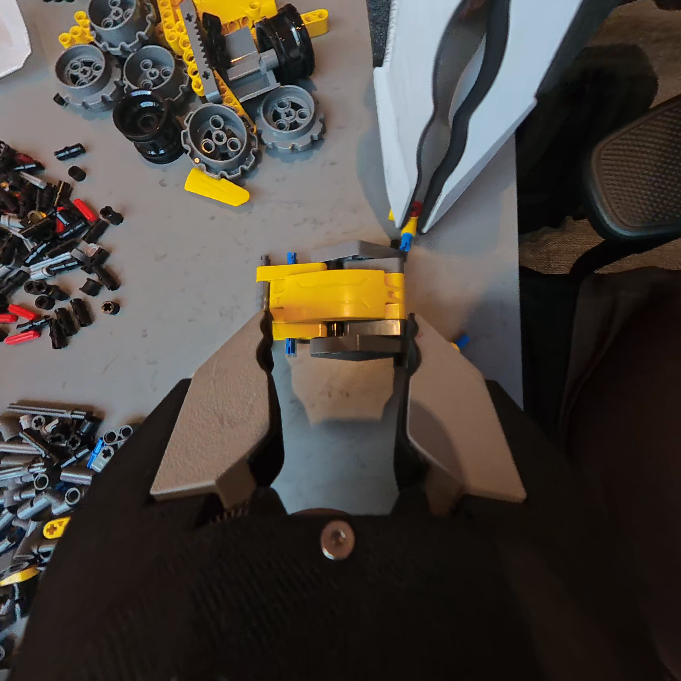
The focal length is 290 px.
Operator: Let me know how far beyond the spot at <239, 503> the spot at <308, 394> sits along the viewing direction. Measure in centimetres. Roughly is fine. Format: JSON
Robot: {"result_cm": 9}
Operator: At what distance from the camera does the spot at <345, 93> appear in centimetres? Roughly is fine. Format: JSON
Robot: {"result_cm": 18}
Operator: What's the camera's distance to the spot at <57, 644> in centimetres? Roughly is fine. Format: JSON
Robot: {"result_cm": 4}
